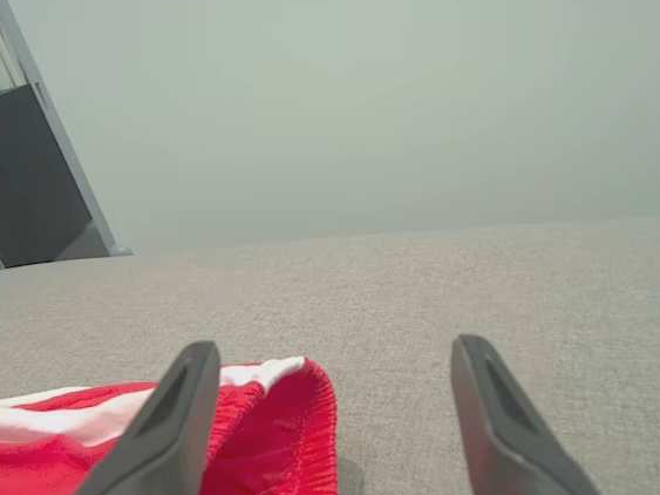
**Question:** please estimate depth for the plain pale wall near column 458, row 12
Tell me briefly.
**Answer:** 62.8 cm from the camera.

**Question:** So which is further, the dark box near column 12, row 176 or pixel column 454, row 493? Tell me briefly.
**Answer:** the dark box near column 12, row 176

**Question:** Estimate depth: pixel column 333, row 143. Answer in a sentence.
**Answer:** It's about 74.0 cm away.

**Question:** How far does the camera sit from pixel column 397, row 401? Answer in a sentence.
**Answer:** I'd say 25.3 cm.

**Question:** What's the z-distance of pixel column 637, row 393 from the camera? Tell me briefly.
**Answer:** 22.6 cm, roughly.

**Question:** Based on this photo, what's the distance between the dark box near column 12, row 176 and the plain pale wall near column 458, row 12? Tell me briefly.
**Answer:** Best guess: 124.0 cm.

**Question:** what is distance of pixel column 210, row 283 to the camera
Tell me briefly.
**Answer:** 42.9 cm, roughly.

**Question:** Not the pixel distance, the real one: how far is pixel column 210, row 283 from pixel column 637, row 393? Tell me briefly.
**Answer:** approx 29.6 cm

